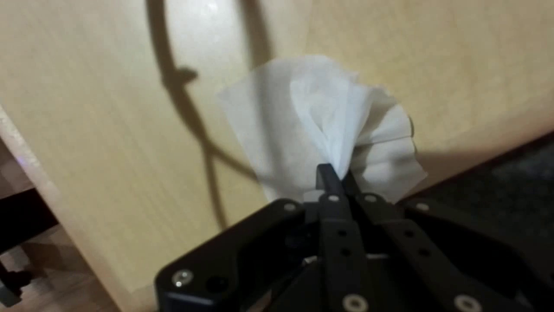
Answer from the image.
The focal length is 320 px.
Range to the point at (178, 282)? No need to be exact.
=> 84 millimeters
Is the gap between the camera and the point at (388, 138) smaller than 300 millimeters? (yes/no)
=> yes
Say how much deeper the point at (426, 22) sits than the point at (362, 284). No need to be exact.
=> 75 millimeters
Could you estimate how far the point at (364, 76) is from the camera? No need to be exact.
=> 159 millimeters
